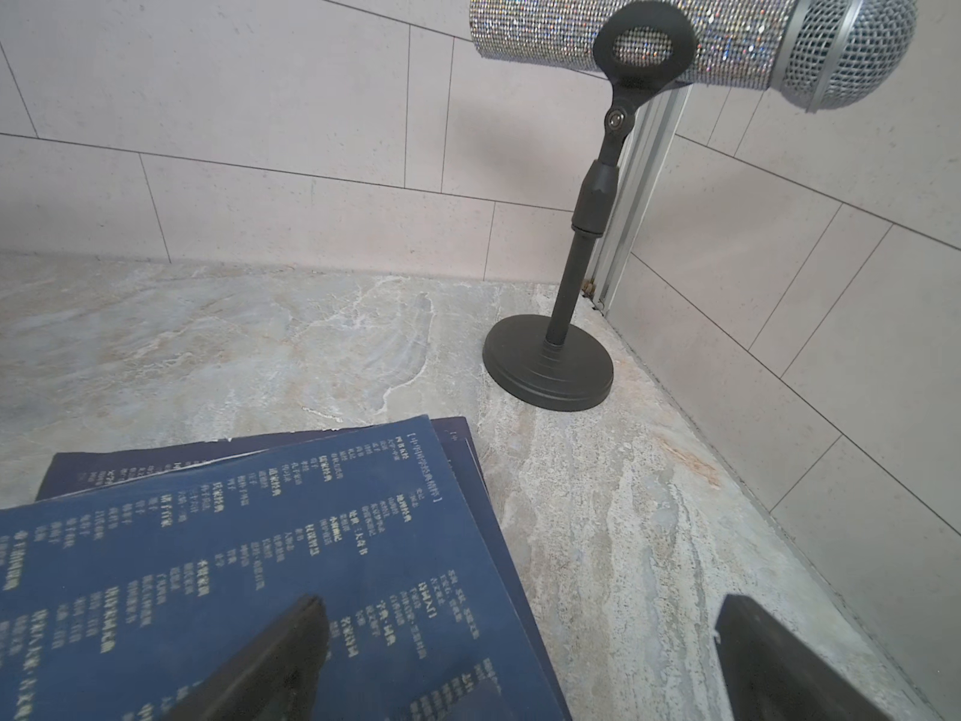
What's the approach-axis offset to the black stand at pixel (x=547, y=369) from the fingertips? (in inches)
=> about 9.3 in
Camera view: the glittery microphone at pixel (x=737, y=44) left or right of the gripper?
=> right
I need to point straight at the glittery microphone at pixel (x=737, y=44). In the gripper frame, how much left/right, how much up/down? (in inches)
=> right 3.9 in and up 5.2 in
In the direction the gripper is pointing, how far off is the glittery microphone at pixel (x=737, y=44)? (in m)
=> about 0.173 m
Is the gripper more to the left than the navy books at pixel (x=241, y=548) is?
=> no
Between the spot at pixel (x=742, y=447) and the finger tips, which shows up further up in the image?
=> the spot at pixel (x=742, y=447)
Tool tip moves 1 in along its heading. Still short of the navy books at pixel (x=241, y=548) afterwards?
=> yes
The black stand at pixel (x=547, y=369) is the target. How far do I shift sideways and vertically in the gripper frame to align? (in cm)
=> right 1.7 cm and down 5.7 cm
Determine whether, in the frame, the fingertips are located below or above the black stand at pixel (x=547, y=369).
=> below
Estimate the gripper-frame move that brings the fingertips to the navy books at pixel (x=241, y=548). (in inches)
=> left 4.3 in, down 1.5 in and forward 1.9 in
